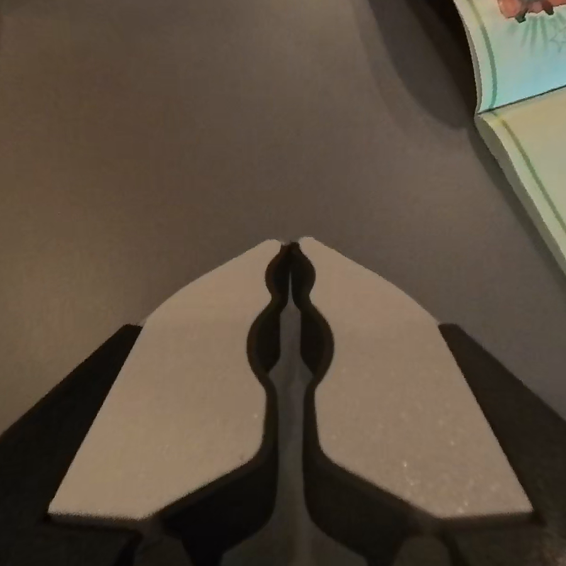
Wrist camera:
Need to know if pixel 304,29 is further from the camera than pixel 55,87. Yep
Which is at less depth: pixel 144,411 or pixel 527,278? Pretty sure it's pixel 144,411.
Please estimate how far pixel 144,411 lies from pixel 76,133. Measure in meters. About 0.136m.
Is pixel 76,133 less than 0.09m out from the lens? Nope
